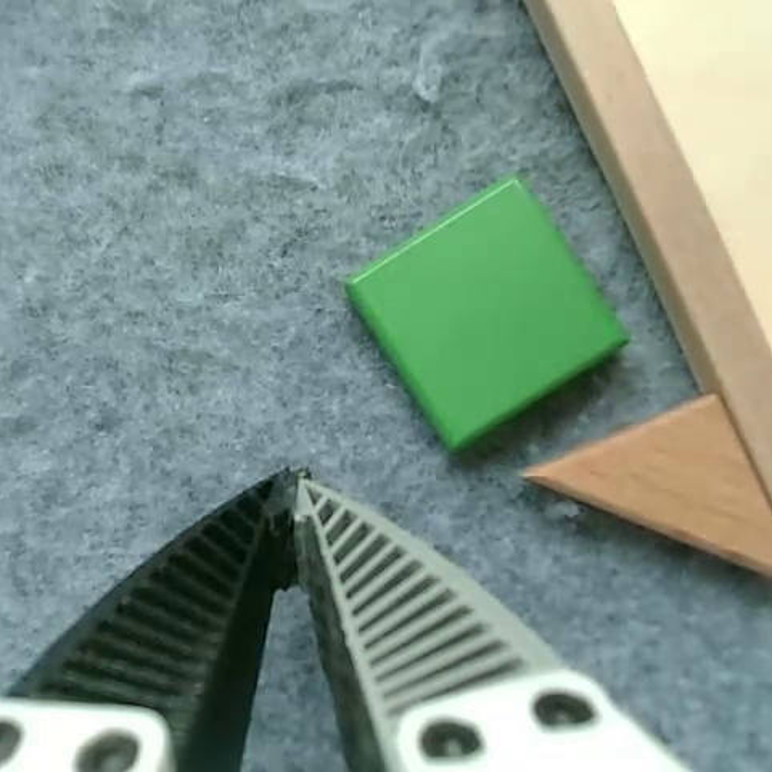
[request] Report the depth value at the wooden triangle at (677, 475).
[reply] 11.7 cm
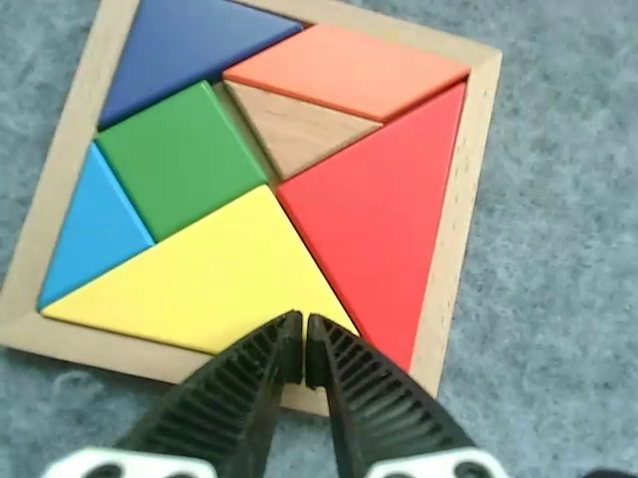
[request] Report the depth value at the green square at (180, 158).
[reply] 12.7 cm
